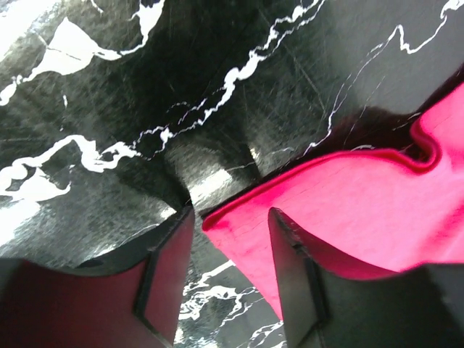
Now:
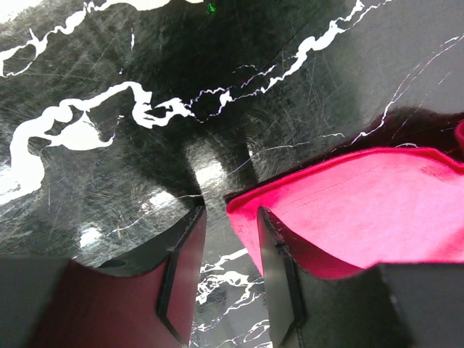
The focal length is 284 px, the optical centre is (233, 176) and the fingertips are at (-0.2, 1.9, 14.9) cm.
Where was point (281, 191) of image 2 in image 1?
[252, 203]
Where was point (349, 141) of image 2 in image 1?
[301, 152]
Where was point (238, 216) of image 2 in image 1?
[214, 232]
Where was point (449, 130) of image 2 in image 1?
[401, 127]
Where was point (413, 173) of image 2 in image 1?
[383, 170]
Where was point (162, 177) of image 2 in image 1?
[125, 212]
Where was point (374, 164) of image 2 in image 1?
[339, 167]
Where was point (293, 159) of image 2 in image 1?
[248, 178]
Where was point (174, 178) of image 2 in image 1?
[137, 211]
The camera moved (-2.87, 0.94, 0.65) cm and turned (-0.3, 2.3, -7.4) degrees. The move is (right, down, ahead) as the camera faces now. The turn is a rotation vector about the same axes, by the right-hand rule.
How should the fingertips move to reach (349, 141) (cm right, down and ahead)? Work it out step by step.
Match in image 1: (301, 152)
Lens distortion: small
Without the rotation = (301, 152) rotated by (0.3, -2.3, 7.4) degrees = (292, 159)
Shift in x = 292 - 349 = -57 px
Pixels from centre = 292 - 233 = 59 px
Depth = (focal length · move right - pixels from centre · move ahead) / shift = (284 · (-2.87) - 59 · 0.65) / (-57) = (-815.08 - 38.35) / (-57) = -853.43 / (-57) = 15.0 cm
Right of the camera = (x - centre x) · depth / focal length = (349 - 233) · 15.0 / 284 = 6.1 cm
Down from the camera = (y - centre y) · depth / focal length = (141 - 176) · 15.0 / 284 = -1.8 cm
From the fingertips = (right, down, depth) - fingertips = (6.1, -1.8, 15.0) - (-0.2, 1.9, 14.9) = (6.3, -3.7, 0.1) cm
Would closing now pinch that exact spot? no
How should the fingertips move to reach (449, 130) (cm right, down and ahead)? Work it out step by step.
Match in image 1: (401, 127)
Lens distortion: small
Without the rotation = (401, 127) rotated by (0.3, -2.3, 7.4) degrees = (391, 147)
Shift in x = 391 - 449 = -58 px
Pixels from centre = 391 - 233 = 158 px
Depth = (focal length · move right - pixels from centre · move ahead) / shift = (284 · (-2.87) - 158 · 0.65) / (-58) = (-815.08 - 102.7) / (-58) = -917.78 / (-58) = 15.8 cm
Right of the camera ≈ 12.2 cm
Down from the camera ≈ -2.6 cm
From the fingertips = (right, down, depth) - fingertips = (12.2, -2.6, 15.8) - (-0.2, 1.9, 14.9) = (12.4, -4.5, 0.9) cm
Would closing now pinch that exact spot? no
